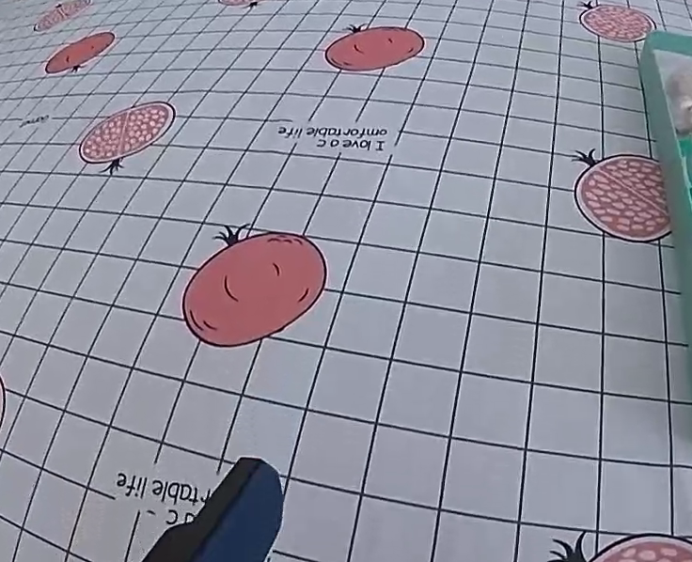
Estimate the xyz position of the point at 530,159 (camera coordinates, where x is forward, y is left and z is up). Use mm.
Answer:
(304, -100, 68)

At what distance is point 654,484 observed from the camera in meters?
0.185

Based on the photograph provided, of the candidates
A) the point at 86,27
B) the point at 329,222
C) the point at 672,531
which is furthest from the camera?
the point at 86,27

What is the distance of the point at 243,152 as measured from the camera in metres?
0.337

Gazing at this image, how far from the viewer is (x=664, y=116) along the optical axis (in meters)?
0.281

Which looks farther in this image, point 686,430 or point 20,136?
point 20,136

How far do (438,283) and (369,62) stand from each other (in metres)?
0.201

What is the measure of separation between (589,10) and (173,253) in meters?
0.376

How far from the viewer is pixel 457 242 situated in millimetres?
272

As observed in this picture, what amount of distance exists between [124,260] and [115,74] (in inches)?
8.63

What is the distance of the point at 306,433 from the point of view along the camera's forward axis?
22.3 cm

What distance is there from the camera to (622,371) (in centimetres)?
21.8

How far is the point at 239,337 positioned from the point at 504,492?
0.131m

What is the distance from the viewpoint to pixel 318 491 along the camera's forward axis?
208 millimetres

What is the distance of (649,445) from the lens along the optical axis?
0.196m

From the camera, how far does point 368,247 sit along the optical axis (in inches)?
10.93

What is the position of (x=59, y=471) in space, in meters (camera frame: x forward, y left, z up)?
(0.227, 0.133, -0.080)

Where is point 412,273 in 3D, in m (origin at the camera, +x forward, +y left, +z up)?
(0.265, -0.030, 0.004)

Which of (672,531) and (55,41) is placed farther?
(55,41)

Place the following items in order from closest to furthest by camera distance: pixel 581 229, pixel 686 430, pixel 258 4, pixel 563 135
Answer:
pixel 686 430, pixel 581 229, pixel 563 135, pixel 258 4

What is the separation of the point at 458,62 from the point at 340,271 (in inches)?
7.64

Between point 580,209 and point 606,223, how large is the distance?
0.62 inches
